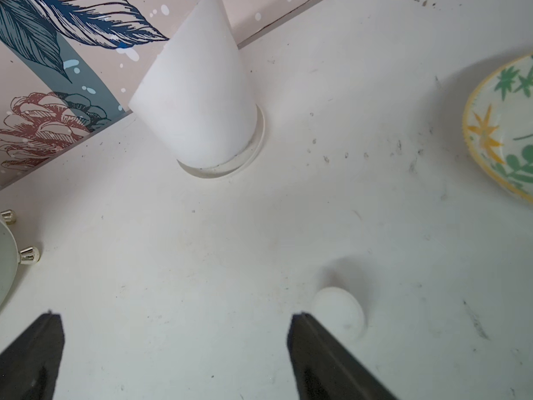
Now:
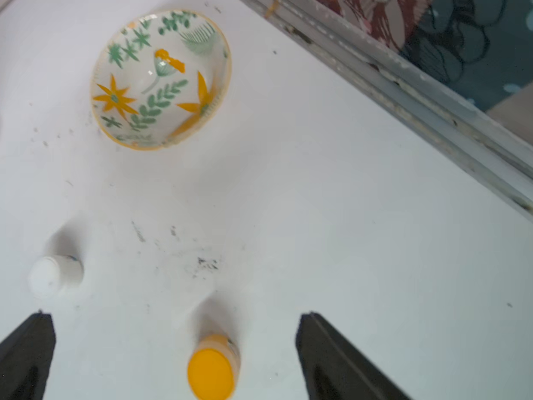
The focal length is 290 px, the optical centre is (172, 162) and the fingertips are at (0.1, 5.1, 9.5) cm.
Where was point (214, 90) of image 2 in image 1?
out of view
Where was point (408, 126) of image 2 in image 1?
out of view
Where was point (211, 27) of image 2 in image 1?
out of view
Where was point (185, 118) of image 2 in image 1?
out of view
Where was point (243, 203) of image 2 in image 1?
out of view
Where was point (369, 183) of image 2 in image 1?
out of view
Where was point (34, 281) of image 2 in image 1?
[321, 312]
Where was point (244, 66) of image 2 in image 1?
out of view
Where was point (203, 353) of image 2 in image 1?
out of view
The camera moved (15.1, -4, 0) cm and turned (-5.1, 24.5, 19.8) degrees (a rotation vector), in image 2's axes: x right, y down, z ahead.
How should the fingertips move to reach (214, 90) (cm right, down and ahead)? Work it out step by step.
Same point in image 1: out of view, so can't triangulate
Estimated depth ~ 24.5 cm
Right of the camera ~ 3.6 cm
Down from the camera ~ -5.6 cm
Offset = (right, down, depth) - fingertips = (3.6, -5.6, 24.5) - (0.1, 5.1, 9.5) = (3.5, -10.7, 15.0) cm
Between the fingers? no
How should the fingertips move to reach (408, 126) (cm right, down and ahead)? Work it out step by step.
Same point in image 1: out of view, so can't triangulate
Estimated depth ~ 22.6 cm
Right of the camera ~ 18.4 cm
Down from the camera ~ -2.6 cm
Offset = (right, down, depth) - fingertips = (18.4, -2.6, 22.6) - (0.1, 5.1, 9.5) = (18.3, -7.7, 13.1) cm
Between the fingers? no
